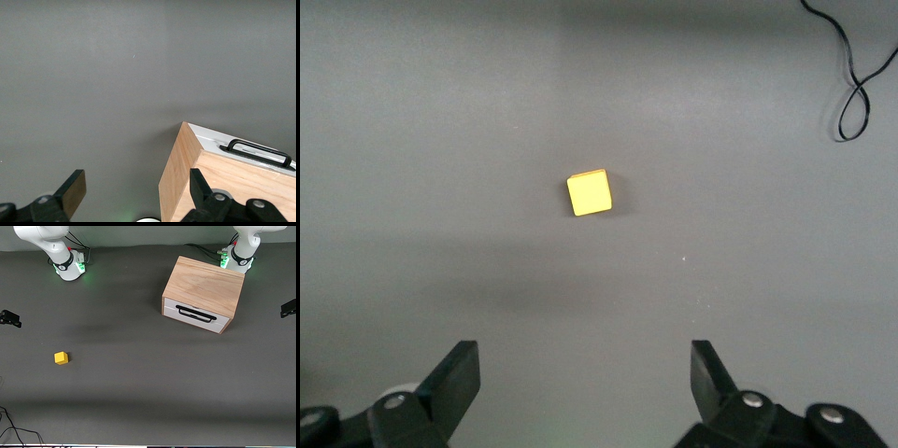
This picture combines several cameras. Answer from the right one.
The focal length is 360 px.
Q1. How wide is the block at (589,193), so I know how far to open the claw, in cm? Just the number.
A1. 5.5

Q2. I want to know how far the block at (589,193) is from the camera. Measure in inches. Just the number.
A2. 18.7

